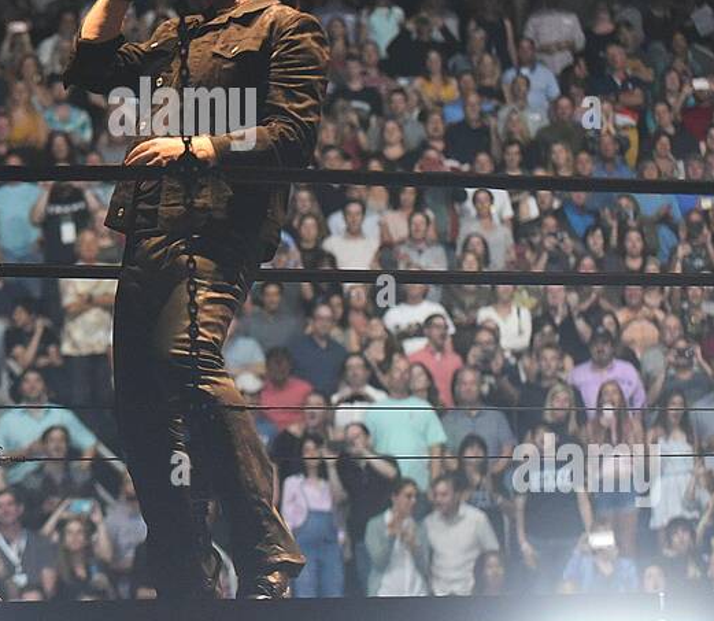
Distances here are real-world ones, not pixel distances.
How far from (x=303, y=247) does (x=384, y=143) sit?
0.89 metres

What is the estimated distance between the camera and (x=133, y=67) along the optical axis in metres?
4.86

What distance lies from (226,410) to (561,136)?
20.4 feet

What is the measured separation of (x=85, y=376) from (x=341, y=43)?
9.73ft

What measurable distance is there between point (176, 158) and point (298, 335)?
4.07 meters

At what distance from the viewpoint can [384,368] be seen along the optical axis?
8204mm

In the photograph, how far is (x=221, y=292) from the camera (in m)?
4.59

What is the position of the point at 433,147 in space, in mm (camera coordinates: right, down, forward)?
(314, -668, 10198)

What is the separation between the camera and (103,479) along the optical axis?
22.4ft

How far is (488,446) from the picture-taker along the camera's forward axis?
24.5 ft

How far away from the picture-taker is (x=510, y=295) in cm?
885

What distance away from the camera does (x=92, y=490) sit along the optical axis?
6685mm

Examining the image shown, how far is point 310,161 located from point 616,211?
17.5 ft

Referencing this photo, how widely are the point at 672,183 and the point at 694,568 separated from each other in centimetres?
278

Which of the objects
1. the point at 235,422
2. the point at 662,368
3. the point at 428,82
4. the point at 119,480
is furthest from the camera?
the point at 428,82

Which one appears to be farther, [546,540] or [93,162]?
[93,162]

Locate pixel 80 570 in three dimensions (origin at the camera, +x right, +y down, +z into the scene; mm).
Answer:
(-717, 675, 6448)

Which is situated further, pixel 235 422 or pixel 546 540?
pixel 546 540

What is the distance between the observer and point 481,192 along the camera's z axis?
9617 millimetres

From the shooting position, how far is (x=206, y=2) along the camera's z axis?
16.2ft

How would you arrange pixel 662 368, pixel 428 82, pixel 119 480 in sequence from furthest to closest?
pixel 428 82 → pixel 662 368 → pixel 119 480

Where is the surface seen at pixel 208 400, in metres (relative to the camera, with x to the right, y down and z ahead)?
(-0.27, 0.16, 4.48)
